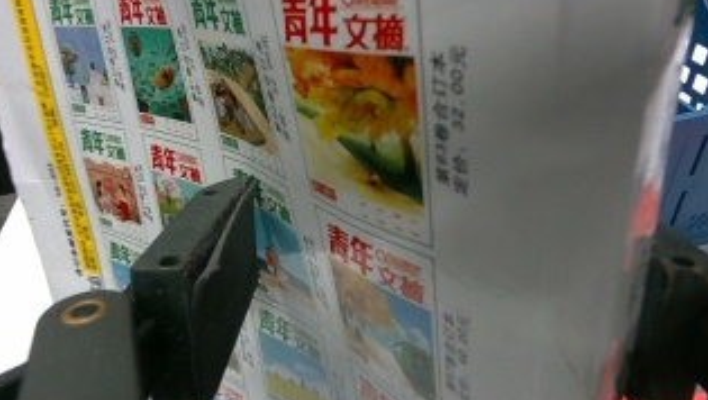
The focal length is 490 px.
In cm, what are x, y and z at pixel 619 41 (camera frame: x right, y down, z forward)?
(3.3, -2.0, 6.0)

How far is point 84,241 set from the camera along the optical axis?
18.2 centimetres

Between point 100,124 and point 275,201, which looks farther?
point 100,124

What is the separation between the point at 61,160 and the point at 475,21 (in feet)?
0.523

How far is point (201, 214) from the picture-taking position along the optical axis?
0.286 feet

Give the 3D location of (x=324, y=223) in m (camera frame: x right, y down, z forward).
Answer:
(-0.006, 0.005, 0.106)

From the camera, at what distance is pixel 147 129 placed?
131 millimetres

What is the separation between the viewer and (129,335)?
0.062m

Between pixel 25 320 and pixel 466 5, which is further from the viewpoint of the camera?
pixel 25 320

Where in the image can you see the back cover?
(369,131)

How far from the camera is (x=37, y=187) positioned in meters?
0.188

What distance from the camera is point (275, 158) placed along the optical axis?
0.336 ft

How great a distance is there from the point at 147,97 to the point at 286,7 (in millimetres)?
51

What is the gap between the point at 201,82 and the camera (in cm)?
9.9

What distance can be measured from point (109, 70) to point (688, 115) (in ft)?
0.786

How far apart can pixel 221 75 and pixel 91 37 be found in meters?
0.063

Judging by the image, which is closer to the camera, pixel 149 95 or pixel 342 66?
pixel 342 66

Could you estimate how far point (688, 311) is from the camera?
0.068 metres
